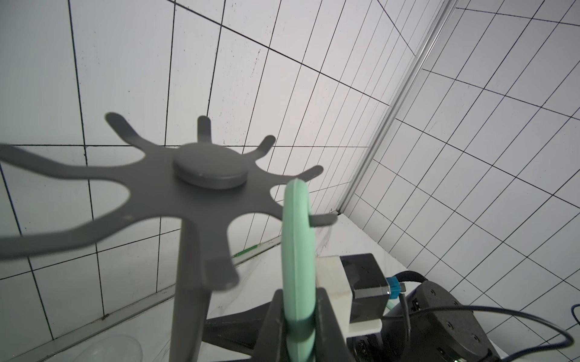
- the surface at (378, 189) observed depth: 82 cm
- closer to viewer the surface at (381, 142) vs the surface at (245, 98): The surface at (245, 98)
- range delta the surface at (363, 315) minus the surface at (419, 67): -53 cm
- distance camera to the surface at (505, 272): 60 cm
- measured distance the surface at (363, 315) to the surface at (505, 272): 75 cm
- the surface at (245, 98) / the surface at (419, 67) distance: 63 cm
